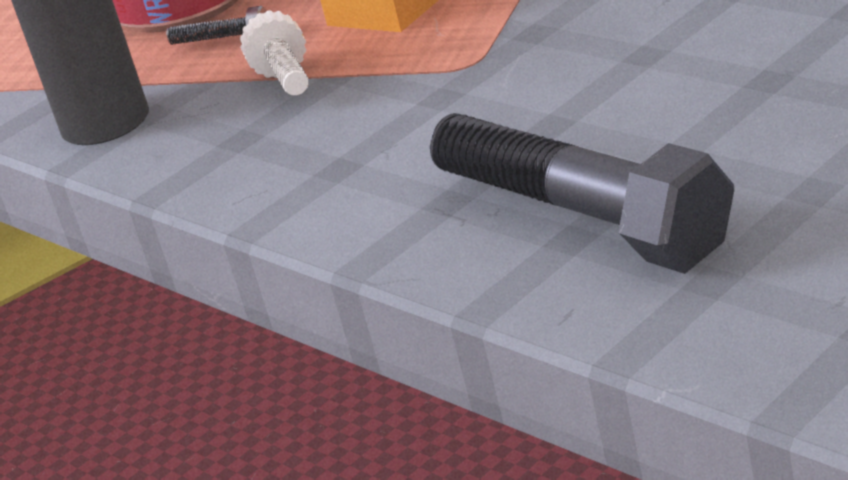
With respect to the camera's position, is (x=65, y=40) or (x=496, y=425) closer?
(x=65, y=40)

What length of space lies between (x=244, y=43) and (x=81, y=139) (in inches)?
2.26

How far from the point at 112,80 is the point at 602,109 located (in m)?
0.15

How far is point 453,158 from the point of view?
467mm

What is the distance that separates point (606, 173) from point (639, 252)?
0.02 m

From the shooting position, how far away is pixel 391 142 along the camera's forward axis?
0.51m

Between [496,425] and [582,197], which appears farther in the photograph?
[496,425]

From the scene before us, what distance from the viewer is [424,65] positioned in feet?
1.79

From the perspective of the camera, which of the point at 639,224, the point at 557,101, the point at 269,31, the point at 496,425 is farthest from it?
the point at 496,425

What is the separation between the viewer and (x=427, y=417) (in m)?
1.87

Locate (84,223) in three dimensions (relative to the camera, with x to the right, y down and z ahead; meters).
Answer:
(-0.101, -0.005, 0.541)

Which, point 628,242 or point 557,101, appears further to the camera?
point 557,101

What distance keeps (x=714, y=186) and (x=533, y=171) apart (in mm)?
48

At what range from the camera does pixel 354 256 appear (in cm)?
46.3

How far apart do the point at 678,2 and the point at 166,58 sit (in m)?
0.17

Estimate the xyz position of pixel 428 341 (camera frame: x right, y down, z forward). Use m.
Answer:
(0.001, 0.025, 0.440)

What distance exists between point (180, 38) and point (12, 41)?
0.08 meters

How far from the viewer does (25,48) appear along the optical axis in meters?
0.63

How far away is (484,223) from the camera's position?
1.519 feet

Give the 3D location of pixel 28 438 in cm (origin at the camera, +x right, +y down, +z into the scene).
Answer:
(-43.5, 21.8, 199.8)

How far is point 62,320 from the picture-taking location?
219.6 cm

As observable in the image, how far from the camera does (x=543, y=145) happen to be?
1.480 ft

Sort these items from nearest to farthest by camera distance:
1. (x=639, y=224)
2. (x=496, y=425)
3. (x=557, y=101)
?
(x=639, y=224)
(x=557, y=101)
(x=496, y=425)
